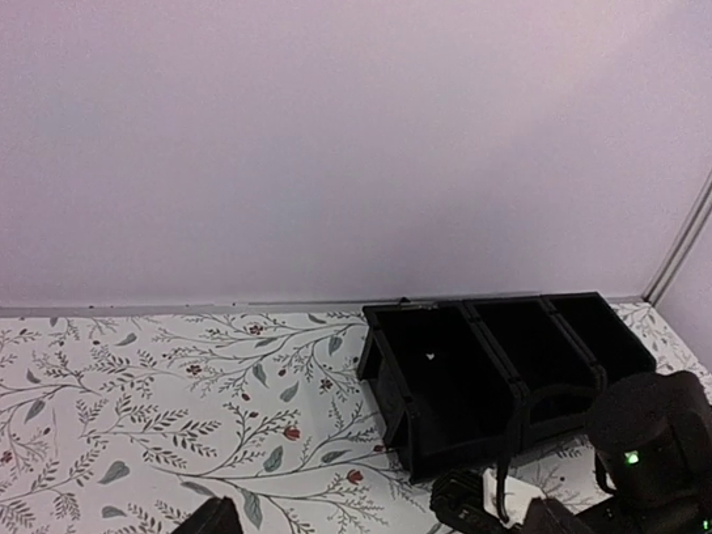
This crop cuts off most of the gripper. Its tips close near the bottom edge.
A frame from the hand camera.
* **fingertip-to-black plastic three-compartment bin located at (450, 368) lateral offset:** right: 81 mm
